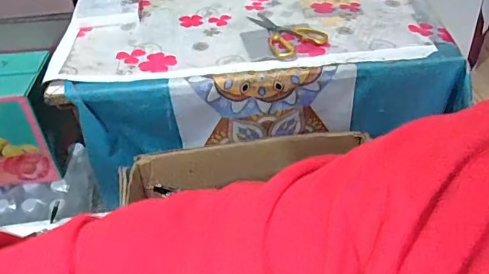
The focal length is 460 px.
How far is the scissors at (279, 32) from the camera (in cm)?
88.5
